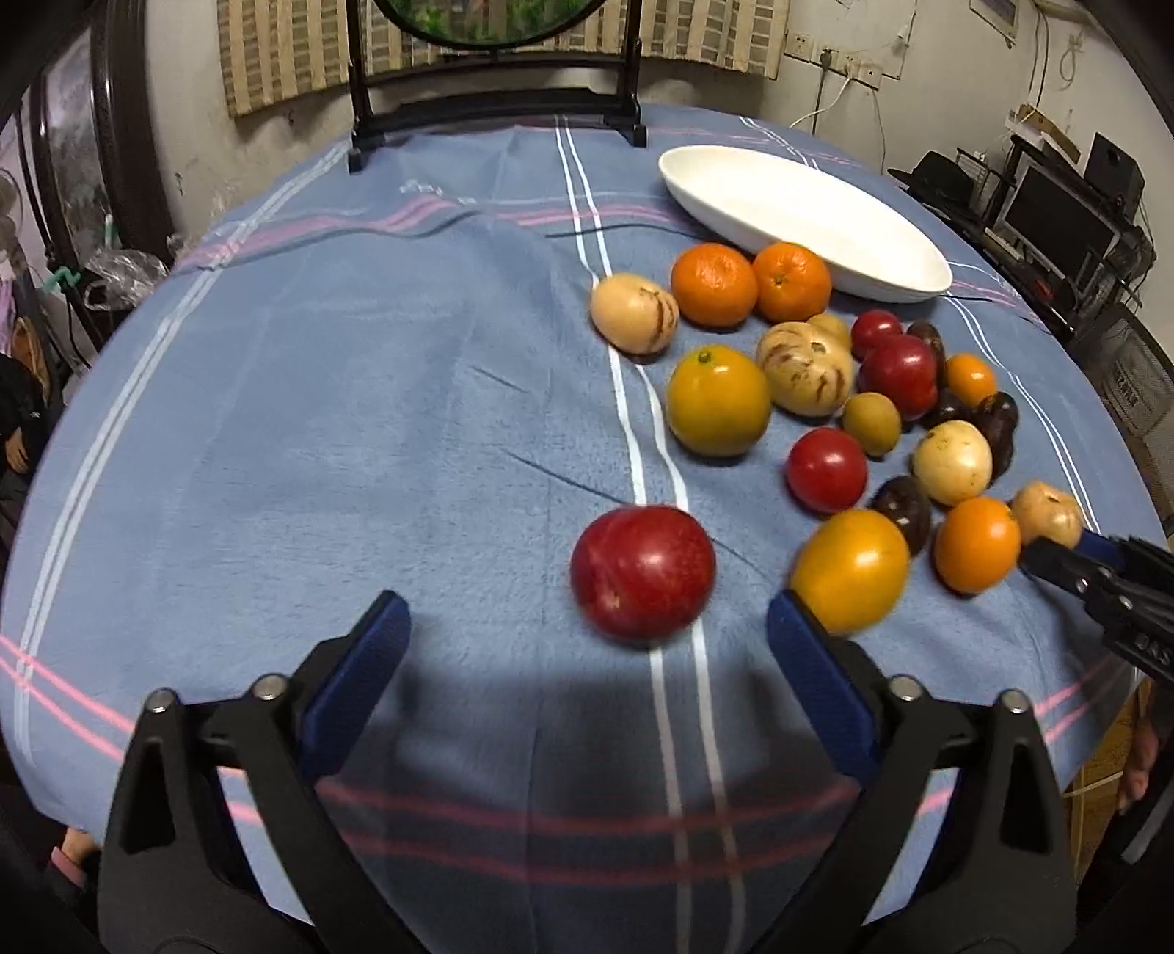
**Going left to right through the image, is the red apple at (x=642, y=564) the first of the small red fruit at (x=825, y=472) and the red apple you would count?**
yes

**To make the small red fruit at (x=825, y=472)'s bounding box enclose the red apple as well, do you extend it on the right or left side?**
left

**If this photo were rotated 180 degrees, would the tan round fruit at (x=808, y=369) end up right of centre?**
no

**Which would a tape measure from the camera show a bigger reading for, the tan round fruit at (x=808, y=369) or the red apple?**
the tan round fruit

